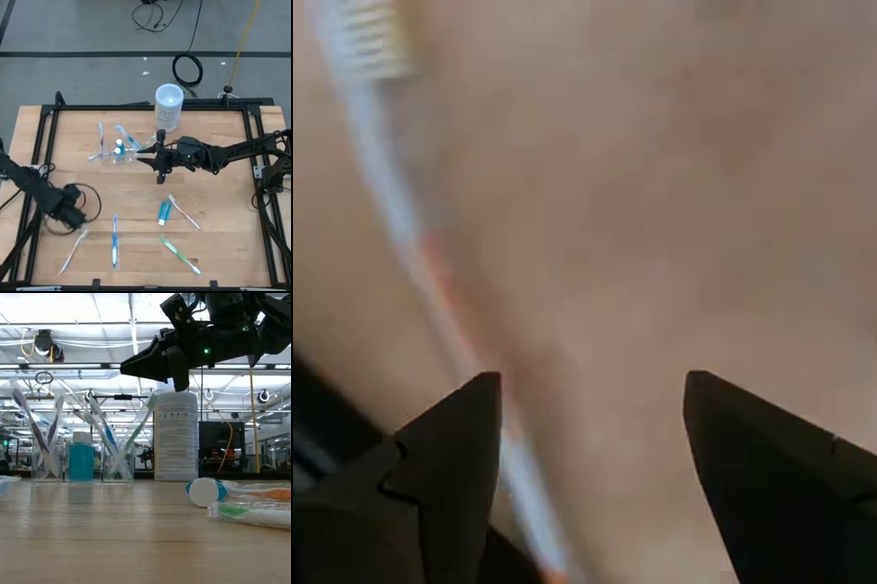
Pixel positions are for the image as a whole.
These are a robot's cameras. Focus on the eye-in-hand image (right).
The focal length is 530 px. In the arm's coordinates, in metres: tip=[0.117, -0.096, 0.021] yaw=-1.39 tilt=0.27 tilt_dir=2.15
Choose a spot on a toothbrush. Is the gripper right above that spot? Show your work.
Toothbrush: pixel (425, 258)
Going straight down, the gripper lands at: (610, 320)
Offset right in the picture: about -0.052 m
Offset up in the picture: about 0.011 m
Picture right, in the arm's axes = (cos(yaw), sin(yaw)) = (cos(-1.39), sin(-1.39)) = (0.180, -0.984)
Picture up, in the arm's axes = (-sin(yaw), cos(yaw)) = (0.984, 0.180)
Move = offset right * picture right + offset up * picture up = -0.052 * (0.180, -0.984) + 0.011 * (0.984, 0.180) = (0.001, 0.053) m
Target = tip + move = (0.117, -0.096) + (0.001, 0.053) = (0.118, -0.043) m
Distance to move = sqrt(0.001^2 + 0.053^2) = 0.053 m
Lined up (within 0.02 m)? 0.053 >= 0.02, so no
